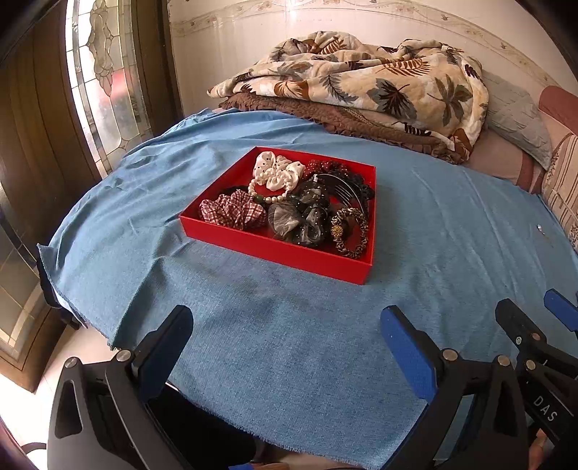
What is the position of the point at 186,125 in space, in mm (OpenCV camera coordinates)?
(-345, -400, 629)

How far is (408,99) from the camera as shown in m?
0.43

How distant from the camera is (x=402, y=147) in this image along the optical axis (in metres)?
0.54

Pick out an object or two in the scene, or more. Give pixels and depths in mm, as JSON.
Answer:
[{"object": "red tray", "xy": [267, 250], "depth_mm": 242}]

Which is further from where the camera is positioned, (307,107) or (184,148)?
(307,107)

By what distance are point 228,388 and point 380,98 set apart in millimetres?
662

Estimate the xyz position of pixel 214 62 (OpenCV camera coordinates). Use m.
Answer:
(-0.370, -0.912, 0.804)

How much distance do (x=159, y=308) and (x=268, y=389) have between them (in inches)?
5.59

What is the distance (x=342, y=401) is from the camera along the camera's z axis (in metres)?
0.15

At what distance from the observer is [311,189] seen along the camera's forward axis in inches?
10.82

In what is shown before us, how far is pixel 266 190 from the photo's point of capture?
13.72 inches

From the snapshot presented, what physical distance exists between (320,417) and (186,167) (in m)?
0.49

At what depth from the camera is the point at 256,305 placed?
211mm

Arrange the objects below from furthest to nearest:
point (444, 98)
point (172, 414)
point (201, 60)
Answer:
1. point (201, 60)
2. point (444, 98)
3. point (172, 414)

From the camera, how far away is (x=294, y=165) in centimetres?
35.1

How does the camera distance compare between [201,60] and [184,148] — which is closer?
[184,148]

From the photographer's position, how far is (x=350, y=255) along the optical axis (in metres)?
0.24

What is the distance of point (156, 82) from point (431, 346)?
4.302 ft
